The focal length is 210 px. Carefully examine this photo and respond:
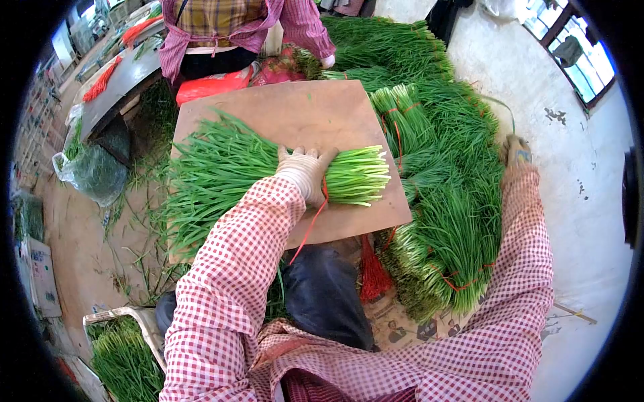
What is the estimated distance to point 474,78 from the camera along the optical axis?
3.035 ft

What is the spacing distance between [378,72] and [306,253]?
1.052m

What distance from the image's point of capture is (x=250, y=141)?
435 mm

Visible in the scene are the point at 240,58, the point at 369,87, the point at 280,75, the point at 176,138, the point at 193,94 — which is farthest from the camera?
the point at 240,58

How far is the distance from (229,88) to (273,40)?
2.405 feet

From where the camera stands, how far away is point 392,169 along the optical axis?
514mm

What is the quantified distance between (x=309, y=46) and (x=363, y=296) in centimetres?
105.1

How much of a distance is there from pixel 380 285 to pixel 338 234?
0.492 meters

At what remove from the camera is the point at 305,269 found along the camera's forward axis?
0.374 metres

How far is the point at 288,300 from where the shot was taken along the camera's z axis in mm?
391

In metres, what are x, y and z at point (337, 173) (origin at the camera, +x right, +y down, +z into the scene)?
(0.026, -0.044, 0.399)

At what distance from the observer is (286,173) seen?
34.6 centimetres

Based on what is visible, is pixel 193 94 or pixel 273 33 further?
pixel 273 33

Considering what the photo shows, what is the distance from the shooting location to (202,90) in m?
0.606

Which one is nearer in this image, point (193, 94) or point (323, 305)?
point (323, 305)

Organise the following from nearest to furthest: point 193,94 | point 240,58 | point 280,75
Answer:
point 193,94, point 280,75, point 240,58

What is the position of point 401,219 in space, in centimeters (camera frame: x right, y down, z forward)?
(18.8, 5.7, 47.6)

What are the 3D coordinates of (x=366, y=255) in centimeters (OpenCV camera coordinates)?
(17.3, 24.2, 80.8)

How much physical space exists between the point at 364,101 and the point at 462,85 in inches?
37.20

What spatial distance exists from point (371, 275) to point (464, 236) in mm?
406

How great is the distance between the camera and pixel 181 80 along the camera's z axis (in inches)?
25.39

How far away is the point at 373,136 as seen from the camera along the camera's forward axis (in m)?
0.539

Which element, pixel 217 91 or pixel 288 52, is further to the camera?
pixel 288 52
